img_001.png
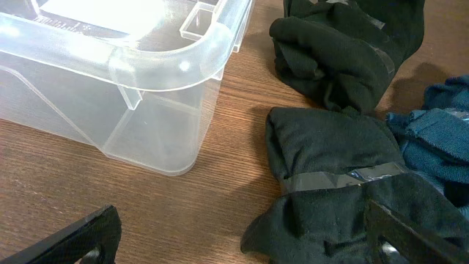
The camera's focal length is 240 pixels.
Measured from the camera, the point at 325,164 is 178 millimetres away.
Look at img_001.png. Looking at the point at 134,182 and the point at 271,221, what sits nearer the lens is the point at 271,221.
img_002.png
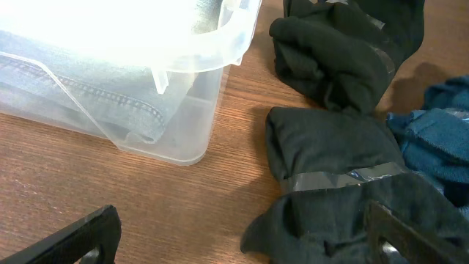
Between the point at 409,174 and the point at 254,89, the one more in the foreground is the point at 409,174.
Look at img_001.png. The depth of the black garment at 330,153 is 185 millimetres.
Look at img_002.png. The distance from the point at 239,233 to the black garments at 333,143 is 103 millimetres.
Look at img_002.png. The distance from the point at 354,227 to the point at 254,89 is 162 millimetres.
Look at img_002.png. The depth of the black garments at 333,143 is 191 millimetres.
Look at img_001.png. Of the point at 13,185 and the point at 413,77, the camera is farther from the point at 413,77.
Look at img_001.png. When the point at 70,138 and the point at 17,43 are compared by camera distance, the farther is the point at 70,138.
